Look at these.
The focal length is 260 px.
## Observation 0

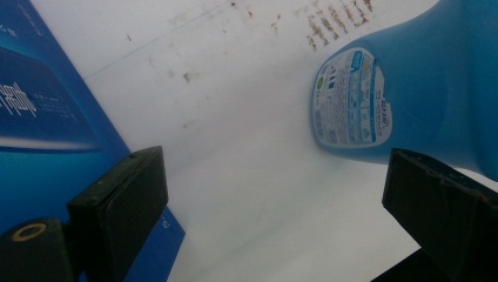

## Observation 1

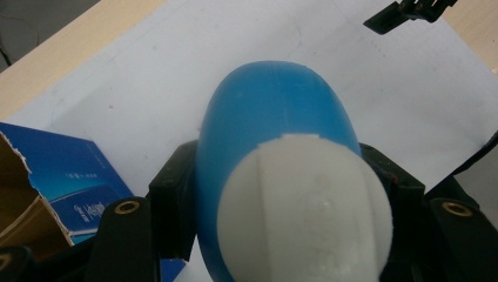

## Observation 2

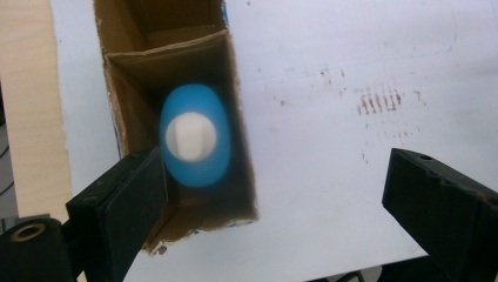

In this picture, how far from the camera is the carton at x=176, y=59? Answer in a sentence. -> The range from the camera to the carton at x=176, y=59 is 22.7 cm.
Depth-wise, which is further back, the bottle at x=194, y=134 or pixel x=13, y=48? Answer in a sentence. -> Between the bottle at x=194, y=134 and pixel x=13, y=48, the one lying at greater depth is pixel x=13, y=48.
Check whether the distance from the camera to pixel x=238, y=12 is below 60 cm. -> Yes.
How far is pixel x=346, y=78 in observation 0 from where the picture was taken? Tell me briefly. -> Pixel x=346, y=78 in observation 0 is at a depth of 16.4 cm.
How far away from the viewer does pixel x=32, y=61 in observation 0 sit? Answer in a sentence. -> Pixel x=32, y=61 in observation 0 appears at a camera distance of 15.2 cm.
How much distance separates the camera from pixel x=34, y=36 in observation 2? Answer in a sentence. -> Pixel x=34, y=36 in observation 2 lies at roughly 36.4 cm from the camera.
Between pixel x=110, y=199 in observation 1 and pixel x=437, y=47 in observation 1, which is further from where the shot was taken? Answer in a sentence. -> Ranking pixel x=437, y=47 in observation 1 and pixel x=110, y=199 in observation 1 by depth, the farther comes out as pixel x=437, y=47 in observation 1.
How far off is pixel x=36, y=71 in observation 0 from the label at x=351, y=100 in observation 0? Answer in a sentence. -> The actual distance between the label at x=351, y=100 in observation 0 and pixel x=36, y=71 in observation 0 is close to 19.0 cm.
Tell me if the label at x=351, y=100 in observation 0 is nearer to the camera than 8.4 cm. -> No.
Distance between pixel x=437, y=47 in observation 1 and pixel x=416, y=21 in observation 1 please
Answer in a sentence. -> The segment joining pixel x=437, y=47 in observation 1 and pixel x=416, y=21 in observation 1 has a length of 5.4 cm.
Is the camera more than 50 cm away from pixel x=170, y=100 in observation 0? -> No.
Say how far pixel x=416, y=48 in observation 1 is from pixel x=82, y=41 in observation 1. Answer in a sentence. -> The Euclidean distance from pixel x=416, y=48 in observation 1 to pixel x=82, y=41 in observation 1 measures 56.0 cm.
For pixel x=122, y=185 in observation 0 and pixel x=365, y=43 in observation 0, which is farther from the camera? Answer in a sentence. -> Checking pixel x=122, y=185 in observation 0 against pixel x=365, y=43 in observation 0, the farther from the camera turns out to be pixel x=365, y=43 in observation 0.
